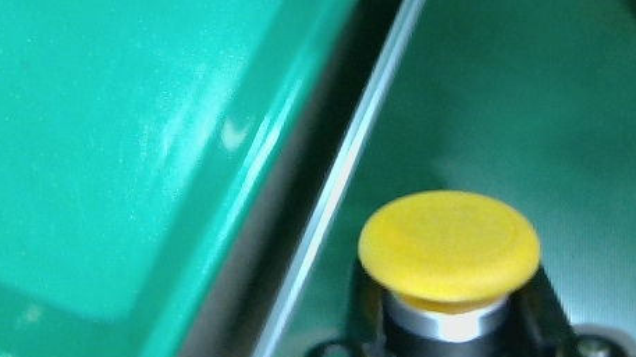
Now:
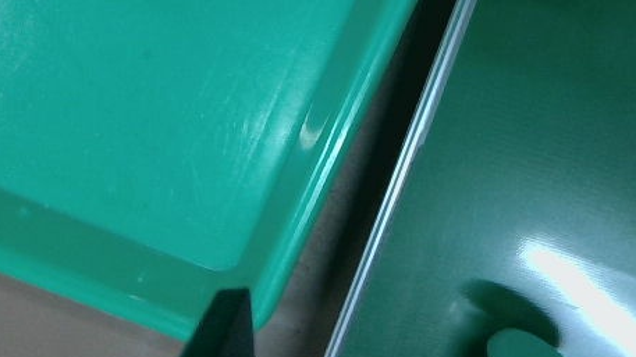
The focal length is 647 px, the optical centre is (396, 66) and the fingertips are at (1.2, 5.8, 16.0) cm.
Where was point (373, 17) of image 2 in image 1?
[297, 34]
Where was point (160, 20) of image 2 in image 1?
[44, 24]
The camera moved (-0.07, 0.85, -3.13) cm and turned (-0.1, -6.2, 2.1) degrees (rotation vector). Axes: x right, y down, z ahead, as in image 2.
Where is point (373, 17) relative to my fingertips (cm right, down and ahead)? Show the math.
Same point in image 1: (297, 34)
Lens distortion: small
Without the rotation = (297, 34) rotated by (0.1, 6.2, -2.1) degrees = (367, 36)
Disparity in y = 36 − 17 = 19 px
Pixels from centre = 36 − 66 = -30 px
Depth = (focal length × move down − pixels from centre × move ahead) ÷ disparity = (647 × 0.85 − (-30) × (-3.13)) ÷ 19 = (549.95 − 93.9) ÷ 19 = 456.05 ÷ 19 = 24.0 cm
Right of the camera = (x − centre x) × depth ÷ focal length = (373 − 396) × 24.0 ÷ 647 = -0.9 cm
Down from the camera = (y − centre y) × depth ÷ focal length = (17 − 66) × 24.0 ÷ 647 = -1.8 cm
From the fingertips = (right, down, depth) − fingertips = (-0.9, -1.8, 24.0) − (1.2, 5.8, 16.0) = (-2.1, -7.6, 8.0) cm
Between the fingers? no
